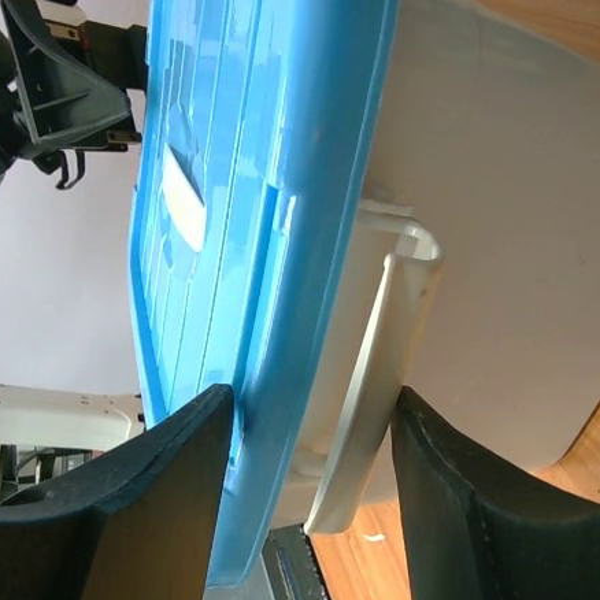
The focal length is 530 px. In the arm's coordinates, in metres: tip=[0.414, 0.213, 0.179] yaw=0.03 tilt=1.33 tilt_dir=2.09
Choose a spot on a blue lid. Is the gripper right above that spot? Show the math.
Blue lid: pixel (278, 181)
Where the gripper would land: (317, 395)
Gap right in the image ≈ 0.034 m (measured in the arm's xy plane; from this camera angle, the point appears left of the landing spot)
Gap up in the image ≈ 0.044 m
Image right, in the arm's axes = (cos(yaw), sin(yaw)) = (cos(0.03), sin(0.03)) = (1.000, 0.030)
Image up, in the arm's axes = (-sin(yaw), cos(yaw)) = (-0.030, 1.000)
Move = gap right * image right + gap up * image up = 0.034 * (1.000, 0.030) + 0.044 * (-0.030, 1.000) = (0.033, 0.045) m
New position = tip + move = (0.414, 0.213) + (0.033, 0.045) = (0.447, 0.258) m
Length of the move = sqrt(0.033^2 + 0.045^2) = 0.056 m
Lined up (within 0.02 m)? 0.056 >= 0.02, so no
